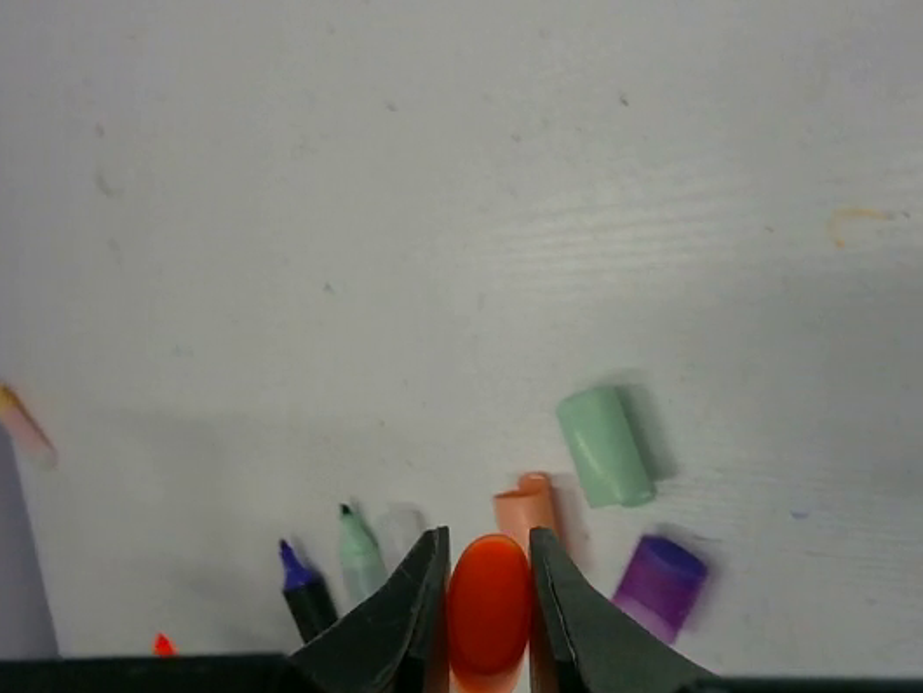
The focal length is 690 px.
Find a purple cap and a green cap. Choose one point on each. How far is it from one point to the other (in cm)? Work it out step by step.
Purple cap: pixel (662, 582), depth ≈ 23.2 cm
Green cap: pixel (612, 470), depth ≈ 23.2 cm
Gap across the image ≈ 4.2 cm
Depth gap = 23.2 - 23.2 = 0.0 cm
Total distance = sqrt(gap across the image^2 + depth gap^2) = sqrt(4.2^2 + 0.0^2) = 4.2 cm
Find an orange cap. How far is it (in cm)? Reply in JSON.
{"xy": [491, 582], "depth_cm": 12.3}
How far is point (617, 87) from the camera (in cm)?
22.1
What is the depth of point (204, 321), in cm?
40.0
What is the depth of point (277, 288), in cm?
35.2
